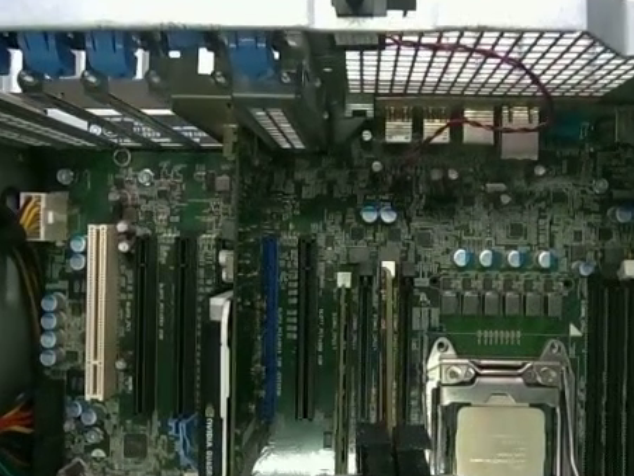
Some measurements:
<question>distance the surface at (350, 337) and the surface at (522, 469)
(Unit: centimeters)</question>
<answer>10.5</answer>
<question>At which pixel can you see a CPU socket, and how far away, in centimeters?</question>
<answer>(505, 430), 26.5 centimetres</answer>
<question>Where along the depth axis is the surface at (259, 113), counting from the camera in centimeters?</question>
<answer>19.3</answer>
